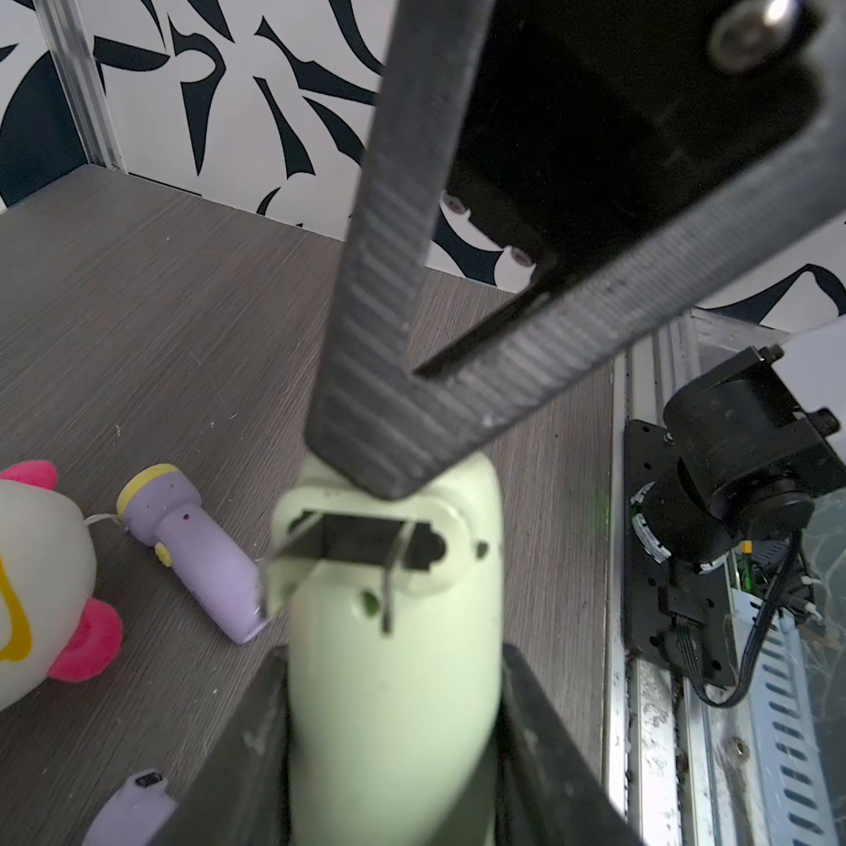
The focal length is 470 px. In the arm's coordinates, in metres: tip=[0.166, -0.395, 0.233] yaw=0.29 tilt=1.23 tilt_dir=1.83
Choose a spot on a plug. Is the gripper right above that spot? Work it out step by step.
Plug: pixel (386, 591)
Going straight down, the gripper lands at: (385, 673)
Gap right in the picture ≈ -0.004 m
Gap up in the picture ≈ -0.003 m
Picture right, in the arm's axes = (cos(yaw), sin(yaw)) = (cos(0.29), sin(0.29)) = (0.958, 0.286)
Picture up, in the arm's axes = (-sin(yaw), cos(yaw)) = (-0.286, 0.958)
Move = gap right * picture right + gap up * picture up = -0.004 * (0.958, 0.286) + (-0.003) * (-0.286, 0.958) = (-0.003, -0.004) m
New position = tip + move = (0.166, -0.395) + (-0.003, -0.004) = (0.163, -0.399) m
Length of the move = sqrt((-0.003)^2 + (-0.004)^2) = 0.005 m
Lined up (within 0.02 m)? 0.005 < 0.02, so yes
